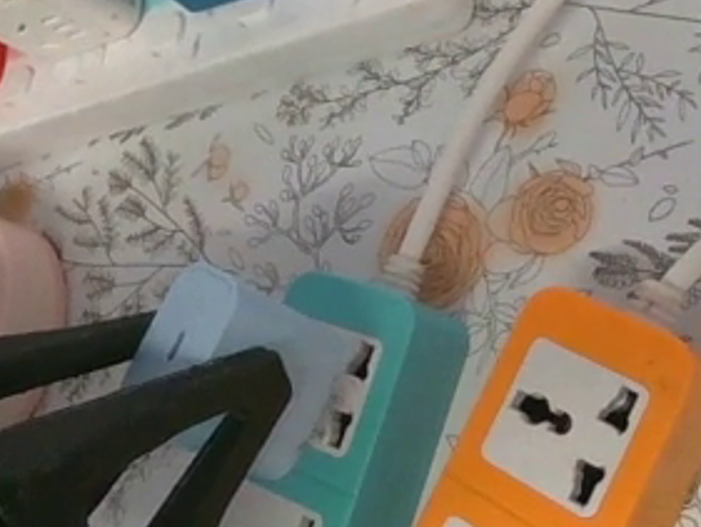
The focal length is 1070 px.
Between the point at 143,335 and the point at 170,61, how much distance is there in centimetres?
14.7

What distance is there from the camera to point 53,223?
45.0cm

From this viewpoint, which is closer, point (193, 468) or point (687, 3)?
point (193, 468)

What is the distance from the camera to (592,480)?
258 mm

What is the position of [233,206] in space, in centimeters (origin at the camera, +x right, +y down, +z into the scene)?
(-4.3, -2.2, 39.4)

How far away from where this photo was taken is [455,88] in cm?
35.2

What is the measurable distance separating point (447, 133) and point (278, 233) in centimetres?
7.1

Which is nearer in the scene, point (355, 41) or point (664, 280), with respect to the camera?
point (664, 280)

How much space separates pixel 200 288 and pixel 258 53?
128mm

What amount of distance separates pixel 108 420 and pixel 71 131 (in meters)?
0.234

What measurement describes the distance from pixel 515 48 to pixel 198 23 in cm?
12.7

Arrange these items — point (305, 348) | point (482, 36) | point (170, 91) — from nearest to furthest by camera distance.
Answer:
point (305, 348) < point (482, 36) < point (170, 91)

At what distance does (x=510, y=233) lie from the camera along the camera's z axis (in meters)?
0.324

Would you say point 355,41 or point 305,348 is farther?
point 355,41

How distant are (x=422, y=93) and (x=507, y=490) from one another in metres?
0.145

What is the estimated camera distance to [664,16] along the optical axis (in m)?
0.314

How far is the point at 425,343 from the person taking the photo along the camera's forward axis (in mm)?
303

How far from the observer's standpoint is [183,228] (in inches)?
15.95

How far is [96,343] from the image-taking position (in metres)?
0.271

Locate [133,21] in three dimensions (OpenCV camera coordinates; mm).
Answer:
(-82, -92, 402)

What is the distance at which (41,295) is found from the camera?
0.419 metres

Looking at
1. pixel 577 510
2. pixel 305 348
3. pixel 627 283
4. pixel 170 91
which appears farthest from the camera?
pixel 170 91

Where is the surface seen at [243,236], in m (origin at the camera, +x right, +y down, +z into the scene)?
(-0.038, -0.011, 0.386)
